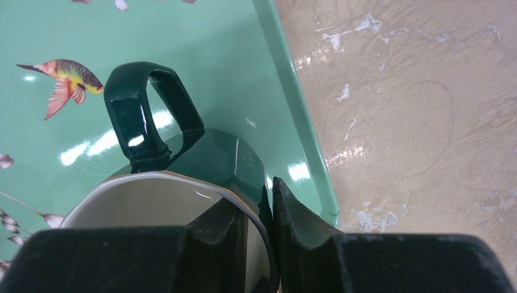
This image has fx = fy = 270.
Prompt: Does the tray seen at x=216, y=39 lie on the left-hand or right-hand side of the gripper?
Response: left

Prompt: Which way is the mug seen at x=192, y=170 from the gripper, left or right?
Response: left

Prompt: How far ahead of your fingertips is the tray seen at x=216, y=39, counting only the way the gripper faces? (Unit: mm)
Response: ~94 mm

